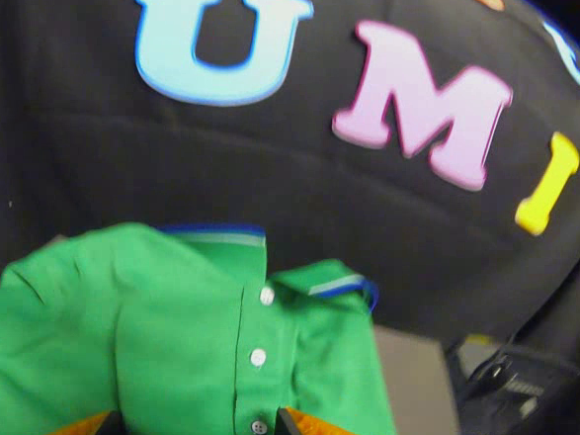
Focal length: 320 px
I want to know how far the surface at <408, 87> is from the surface at <133, 122>.
Answer:
Approximately 0.578 metres.
Work out how far the surface at <449, 203> is from the camera's viewpoint.
Answer:
Approximately 0.704 metres.
At what distance from the camera does the grey flat panel at <414, 385> appear?
Answer:
Approximately 0.213 metres.
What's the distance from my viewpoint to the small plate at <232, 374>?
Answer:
No small plate in view.
